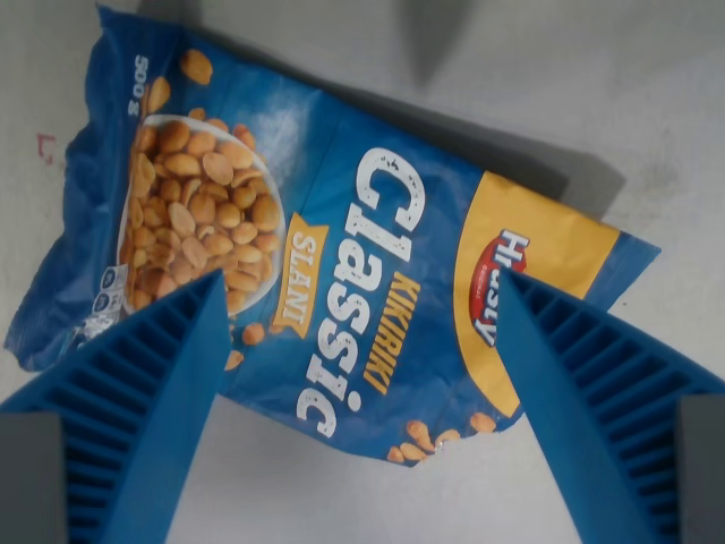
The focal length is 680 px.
The range from the camera to the point at (295, 121) is 25.8 cm.
The point at (126, 19) and the point at (355, 478) are 22.6 cm apart.
Along the camera's viewing axis, the point at (564, 32) is 25.9 cm out.
